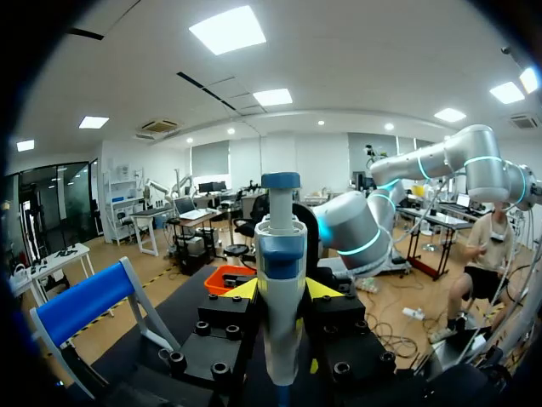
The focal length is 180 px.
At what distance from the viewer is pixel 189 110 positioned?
9.636 feet

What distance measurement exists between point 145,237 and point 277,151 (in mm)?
4316

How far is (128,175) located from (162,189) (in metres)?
2.404

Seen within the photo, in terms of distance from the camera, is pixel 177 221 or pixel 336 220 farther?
pixel 177 221

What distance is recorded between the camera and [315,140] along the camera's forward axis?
500.5 cm

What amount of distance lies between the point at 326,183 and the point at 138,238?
495.3 cm

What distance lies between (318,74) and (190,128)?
336.5cm

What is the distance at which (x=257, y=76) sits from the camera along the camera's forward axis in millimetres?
2054

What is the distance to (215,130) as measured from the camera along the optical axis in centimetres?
437.4

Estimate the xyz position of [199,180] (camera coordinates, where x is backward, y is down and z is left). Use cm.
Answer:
(-606.9, -84.9, 255.2)

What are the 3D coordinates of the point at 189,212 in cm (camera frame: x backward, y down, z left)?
(-230.6, 11.3, 112.5)

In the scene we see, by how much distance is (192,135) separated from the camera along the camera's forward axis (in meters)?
4.446

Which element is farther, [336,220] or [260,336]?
[260,336]

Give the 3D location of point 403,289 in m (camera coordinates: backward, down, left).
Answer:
(-1.411, 0.923, -1.443)

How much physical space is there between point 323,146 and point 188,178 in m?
3.776

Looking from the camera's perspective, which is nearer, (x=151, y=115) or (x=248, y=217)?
(x=151, y=115)

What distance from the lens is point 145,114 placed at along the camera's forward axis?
8.247 feet

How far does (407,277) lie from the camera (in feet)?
5.235

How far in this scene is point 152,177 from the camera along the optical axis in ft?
14.935

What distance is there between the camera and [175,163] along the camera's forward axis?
18.190 ft

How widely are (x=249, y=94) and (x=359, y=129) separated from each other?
3.328 metres

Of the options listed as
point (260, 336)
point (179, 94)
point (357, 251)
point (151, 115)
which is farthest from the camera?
point (151, 115)

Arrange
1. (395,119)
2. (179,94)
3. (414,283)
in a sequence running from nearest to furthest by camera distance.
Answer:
(414,283)
(179,94)
(395,119)
